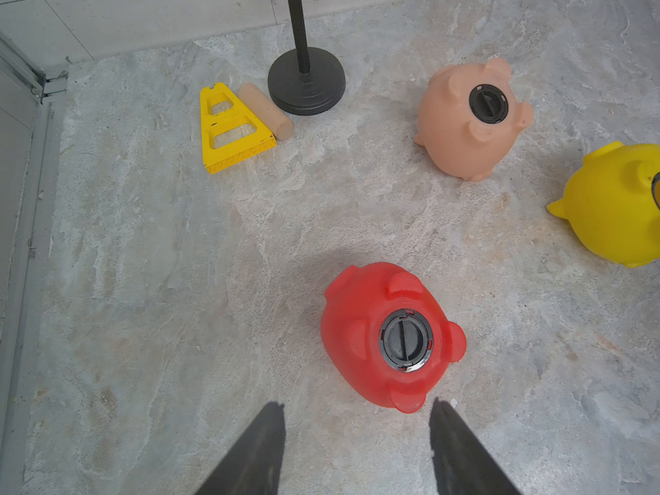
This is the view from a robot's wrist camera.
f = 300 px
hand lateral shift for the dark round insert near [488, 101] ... 13.7 cm to the right
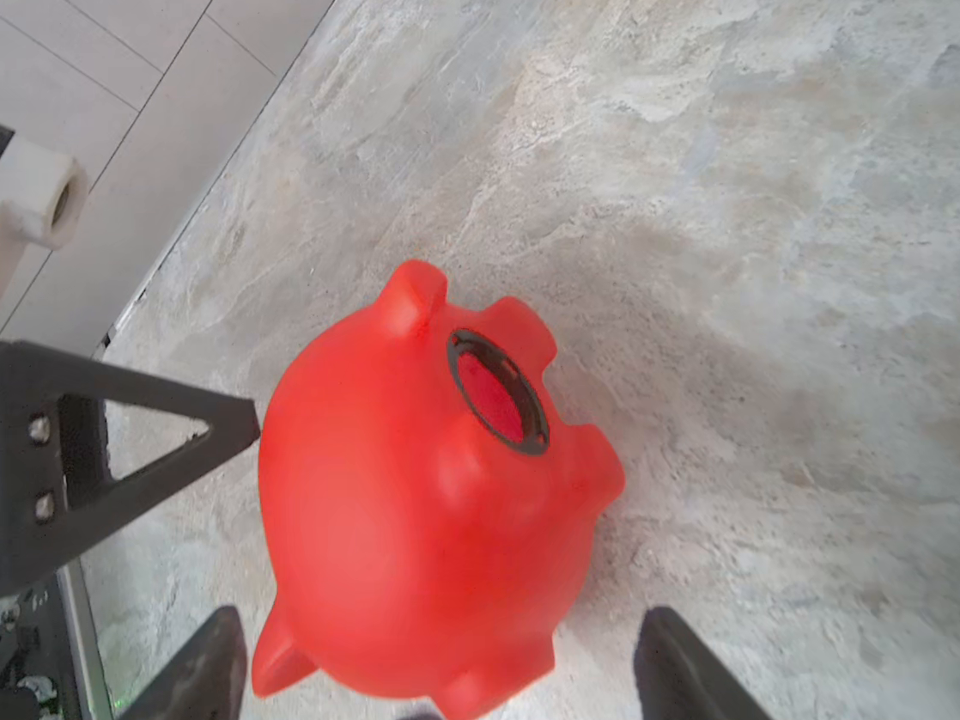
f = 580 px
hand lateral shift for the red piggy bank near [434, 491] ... 0.2 cm to the left
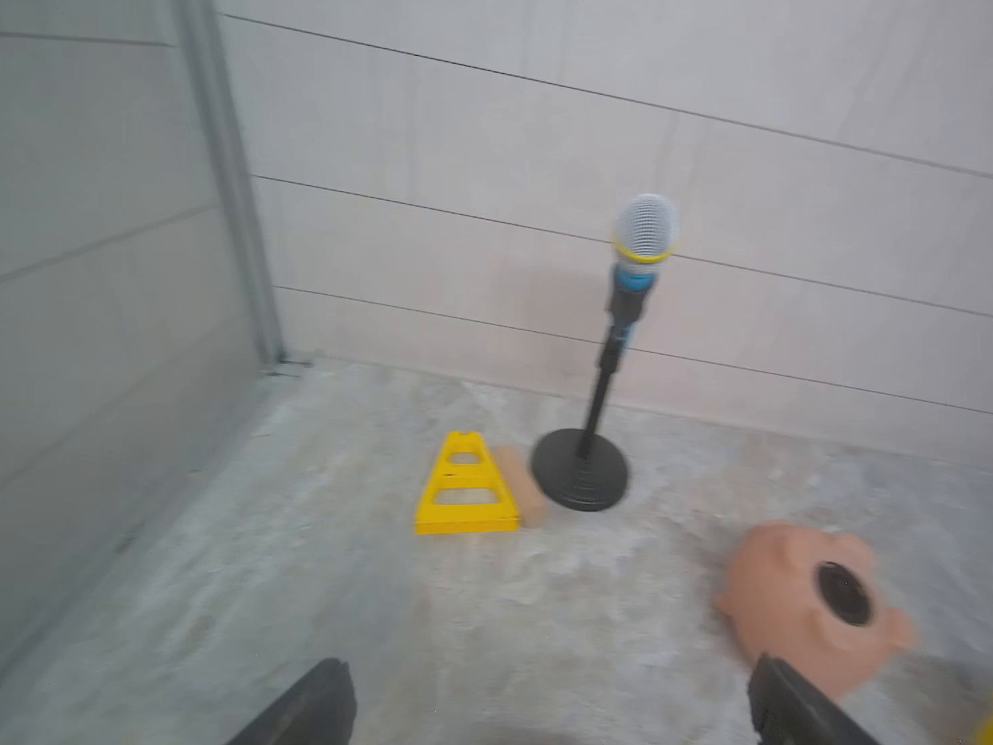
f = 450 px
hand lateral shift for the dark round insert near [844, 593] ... 20.4 cm to the right
